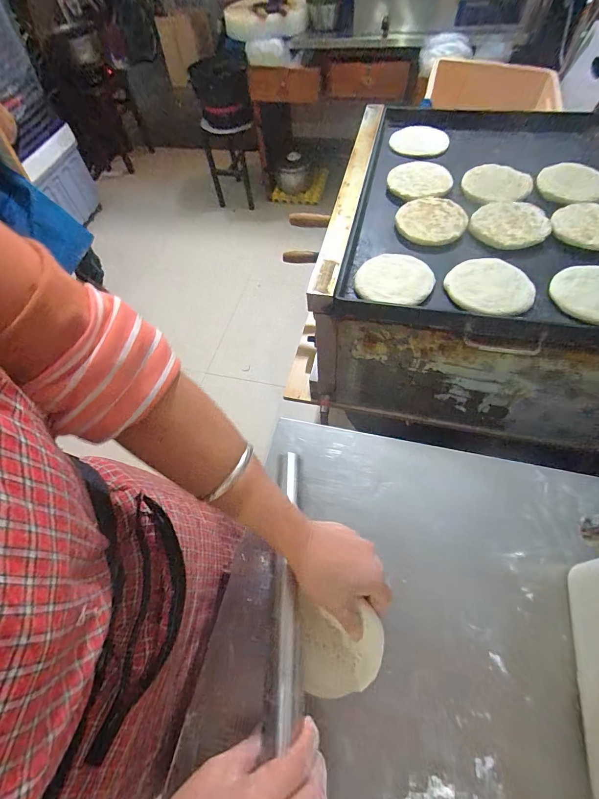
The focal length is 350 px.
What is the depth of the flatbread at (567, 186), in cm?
66.3
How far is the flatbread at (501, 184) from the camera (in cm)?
68.9
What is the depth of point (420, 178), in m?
0.690
